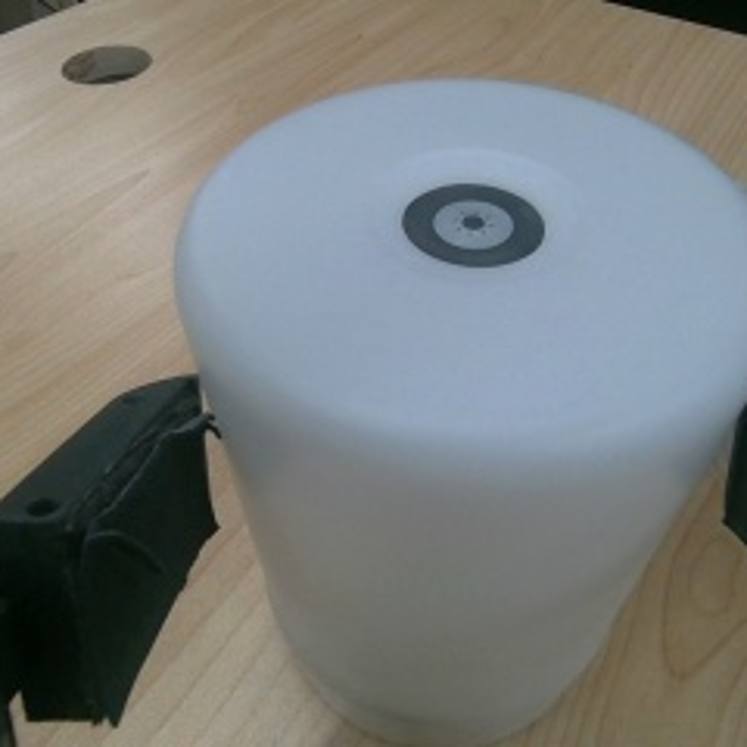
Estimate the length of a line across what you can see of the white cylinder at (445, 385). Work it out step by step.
Physical size ≈ 6.7 cm
Edge pixels: (184, 226), (670, 523)
Apparent size = sqrt((670 - 184)^2 + (523 - 226)^2) = 570 px
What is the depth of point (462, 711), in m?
0.120
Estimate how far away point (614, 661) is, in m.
0.168
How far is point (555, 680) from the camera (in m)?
0.126
